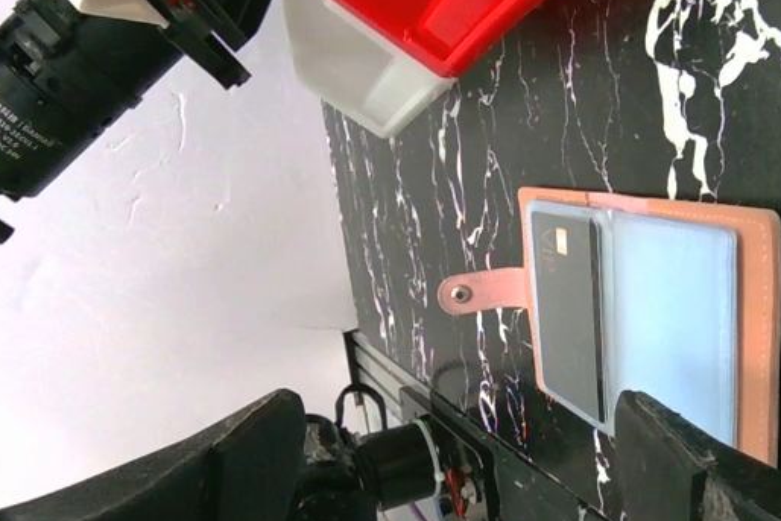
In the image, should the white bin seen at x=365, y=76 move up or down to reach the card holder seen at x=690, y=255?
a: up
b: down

b

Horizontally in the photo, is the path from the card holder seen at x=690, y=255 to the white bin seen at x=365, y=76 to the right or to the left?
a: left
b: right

a

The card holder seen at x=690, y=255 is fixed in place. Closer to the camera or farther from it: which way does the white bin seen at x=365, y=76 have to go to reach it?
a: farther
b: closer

b

